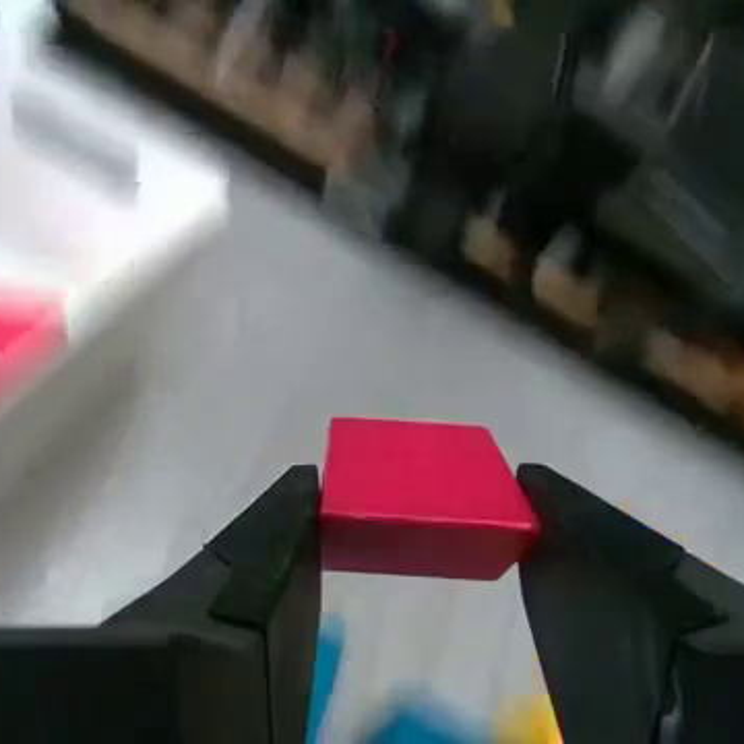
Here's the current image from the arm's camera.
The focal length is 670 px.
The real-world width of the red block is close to 28 mm.
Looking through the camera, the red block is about 95 mm away.
